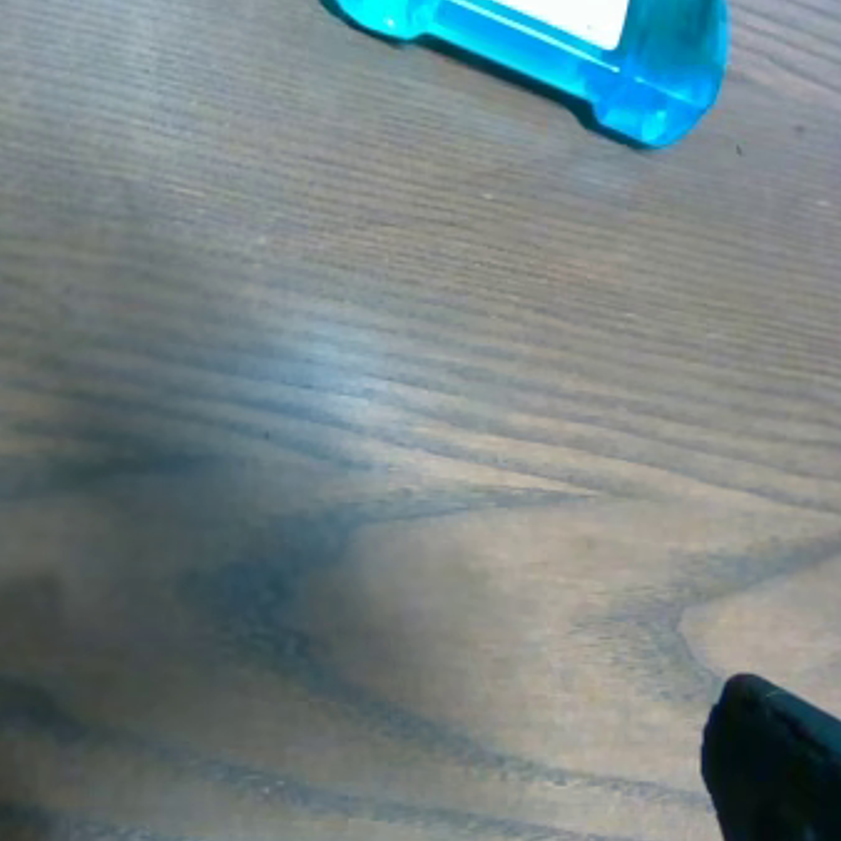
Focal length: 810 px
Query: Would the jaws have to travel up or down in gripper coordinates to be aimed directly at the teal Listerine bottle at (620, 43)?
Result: Up.
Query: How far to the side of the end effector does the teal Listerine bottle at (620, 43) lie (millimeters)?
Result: 96 mm right.
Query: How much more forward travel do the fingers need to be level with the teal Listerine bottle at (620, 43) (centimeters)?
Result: 21 cm.
